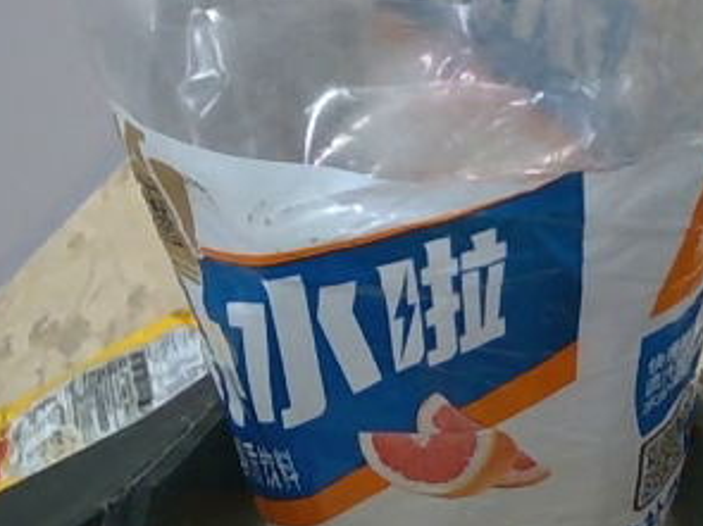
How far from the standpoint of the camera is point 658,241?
7.8 centimetres

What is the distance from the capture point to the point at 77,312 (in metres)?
0.62

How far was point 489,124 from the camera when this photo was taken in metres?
0.08

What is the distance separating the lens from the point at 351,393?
0.09m

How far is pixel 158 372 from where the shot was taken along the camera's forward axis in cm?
53.9

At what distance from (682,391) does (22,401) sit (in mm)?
533

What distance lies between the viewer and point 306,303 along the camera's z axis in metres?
0.09

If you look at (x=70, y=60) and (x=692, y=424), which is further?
(x=70, y=60)

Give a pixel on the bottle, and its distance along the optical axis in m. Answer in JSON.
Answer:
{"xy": [446, 353], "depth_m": 0.085}

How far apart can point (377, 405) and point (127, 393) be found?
1.525 feet

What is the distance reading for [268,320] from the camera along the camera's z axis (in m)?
0.09

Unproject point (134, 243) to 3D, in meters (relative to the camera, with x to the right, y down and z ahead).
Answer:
(-0.136, -0.013, 0.629)

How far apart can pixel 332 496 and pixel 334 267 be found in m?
0.03

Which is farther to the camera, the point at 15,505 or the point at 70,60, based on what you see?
the point at 70,60

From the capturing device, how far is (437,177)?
0.07 metres

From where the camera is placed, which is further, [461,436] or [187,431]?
[187,431]

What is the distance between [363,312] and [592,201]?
2.3cm

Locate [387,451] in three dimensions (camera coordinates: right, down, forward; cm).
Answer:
(0.4, 1.9, 9.6)
